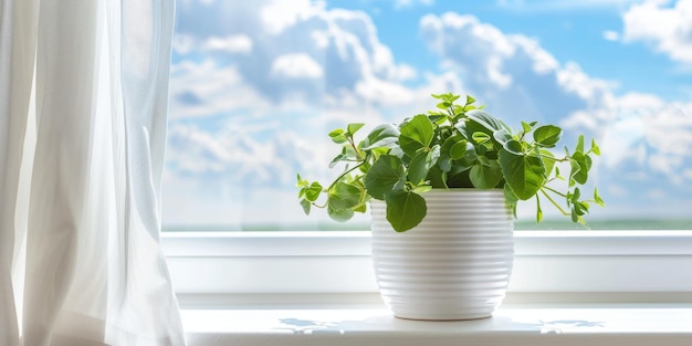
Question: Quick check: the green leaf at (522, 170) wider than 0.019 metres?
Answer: Yes.

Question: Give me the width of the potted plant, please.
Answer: About 0.31 metres.

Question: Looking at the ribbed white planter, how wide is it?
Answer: About 0.15 metres.

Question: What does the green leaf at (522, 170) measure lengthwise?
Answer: About 0.06 metres.

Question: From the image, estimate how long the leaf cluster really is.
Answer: About 0.32 metres.

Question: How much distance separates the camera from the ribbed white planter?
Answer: About 1.39 metres.

